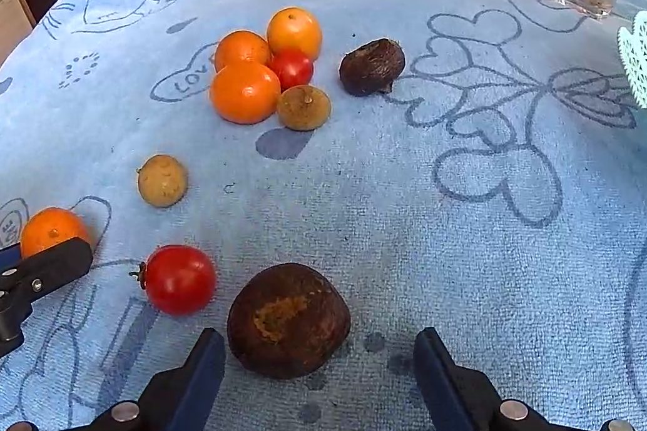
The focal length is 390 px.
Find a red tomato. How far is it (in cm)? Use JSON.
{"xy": [176, 276], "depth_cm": 13.7}
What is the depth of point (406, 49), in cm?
23.2
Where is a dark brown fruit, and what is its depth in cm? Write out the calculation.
Pixel: (287, 321)
Edge pixels: (243, 365), (327, 281)
Apparent span = sqrt((327 - 243)^2 + (365 - 281)^2) = 119 px
Actual span: about 3.9 cm
Distance = focal length * actual span / apparent span = 390 * 3.9 / 119 = 12.8 cm
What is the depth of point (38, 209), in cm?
21.5
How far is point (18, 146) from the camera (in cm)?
27.2
